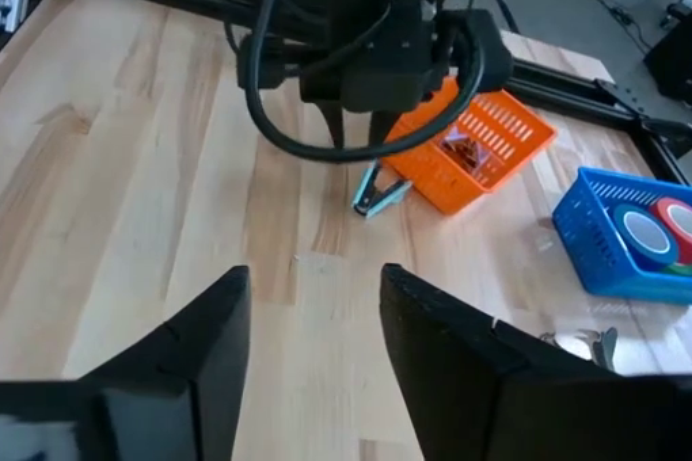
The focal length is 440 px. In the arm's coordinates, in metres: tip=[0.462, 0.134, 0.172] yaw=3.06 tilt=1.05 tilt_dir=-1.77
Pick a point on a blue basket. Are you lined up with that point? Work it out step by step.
Blue basket: at (612, 275)
Where the gripper would land if it went straight down: (236, 446)
Gap right in the image ≈ 0.300 m
Gap up in the image ≈ 0.133 m
Image right, in the arm's axes = (cos(yaw), sin(yaw)) = (cos(3.06), sin(3.06)) = (-0.997, 0.082)
Image up, in the arm's axes = (-sin(yaw), cos(yaw)) = (-0.082, -0.997)
Move = gap right × image right + gap up × image up = 0.300 × (-0.997, 0.082) + 0.133 × (-0.082, -0.997) = (-0.310, -0.108) m
Goal = tip + move = (0.462, 0.134) + (-0.310, -0.108) = (0.152, 0.026) m
Distance to move = √((-0.310)² + (-0.108)²) = 0.328 m
Lined up (within 0.02 m)? 0.328 ≥ 0.02, so no
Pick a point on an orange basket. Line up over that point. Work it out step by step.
Orange basket: at (504, 128)
Where the gripper would land if it went straight down: (236, 446)
Gap right in the image ≈ 0.240 m
Gap up in the image ≈ 0.281 m
Image right, in the arm's axes = (cos(yaw), sin(yaw)) = (cos(3.06), sin(3.06)) = (-0.997, 0.082)
Image up, in the arm's axes = (-sin(yaw), cos(yaw)) = (-0.082, -0.997)
Move = gap right × image right + gap up × image up = 0.240 × (-0.997, 0.082) + 0.281 × (-0.082, -0.997) = (-0.262, -0.260) m
Goal = tip + move = (0.462, 0.134) + (-0.262, -0.260) = (0.200, -0.126) m
Distance to move = √((-0.262)² + (-0.260)²) = 0.369 m
Lined up before moving (within 0.02 m)? 0.369 ≥ 0.02, so no
